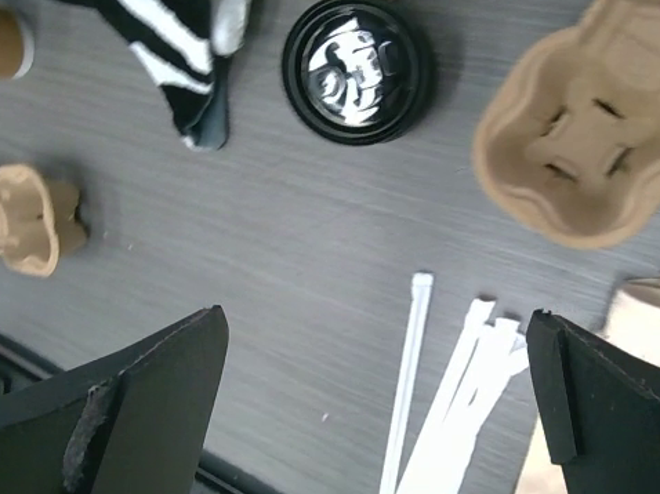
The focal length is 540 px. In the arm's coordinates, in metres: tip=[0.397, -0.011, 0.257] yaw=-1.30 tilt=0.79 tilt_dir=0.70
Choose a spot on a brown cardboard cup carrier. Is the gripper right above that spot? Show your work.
Brown cardboard cup carrier: at (588, 137)
Going straight down, the gripper lands at: (521, 230)
Offset right in the picture ≈ 0.041 m
Offset up in the picture ≈ 0.060 m
Picture right, in the arm's axes = (cos(yaw), sin(yaw)) = (cos(-1.30), sin(-1.30)) = (0.267, -0.964)
Picture up, in the arm's axes = (-sin(yaw), cos(yaw)) = (0.964, 0.267)
Move = offset right × picture right + offset up × picture up = 0.041 × (0.267, -0.964) + 0.060 × (0.964, 0.267) = (0.069, -0.024) m
Goal = tip + move = (0.397, -0.011) + (0.069, -0.024) = (0.466, -0.035) m
Distance to move = √(0.069² + (-0.024)²) = 0.073 m
Lined up (within 0.02 m)? 0.073 ≥ 0.02, so no
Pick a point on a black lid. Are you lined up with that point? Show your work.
Black lid: at (355, 64)
Going straight down, the gripper lands at: (521, 230)
Offset right in the picture ≈ -0.099 m
Offset up in the picture ≈ 0.105 m
Picture right, in the arm's axes = (cos(yaw), sin(yaw)) = (cos(-1.30), sin(-1.30)) = (0.267, -0.964)
Picture up, in the arm's axes = (-sin(yaw), cos(yaw)) = (0.964, 0.267)
Move = offset right × picture right + offset up × picture up = -0.099 × (0.267, -0.964) + 0.105 × (0.964, 0.267) = (0.075, 0.123) m
Goal = tip + move = (0.397, -0.011) + (0.075, 0.123) = (0.472, 0.112) m
Distance to move = √(0.075² + 0.123²) = 0.144 m
Lined up (within 0.02 m)? 0.144 ≥ 0.02, so no
